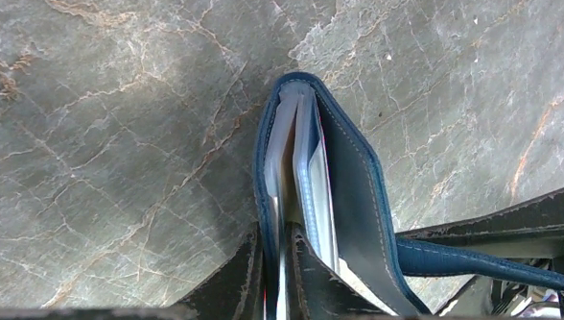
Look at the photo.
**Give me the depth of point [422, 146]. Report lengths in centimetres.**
Around 24.8 centimetres.

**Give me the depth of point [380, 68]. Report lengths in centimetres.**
Around 20.7 centimetres.

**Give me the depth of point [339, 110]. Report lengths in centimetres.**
Around 14.9 centimetres.

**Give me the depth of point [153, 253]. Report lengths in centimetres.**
Around 16.5 centimetres.

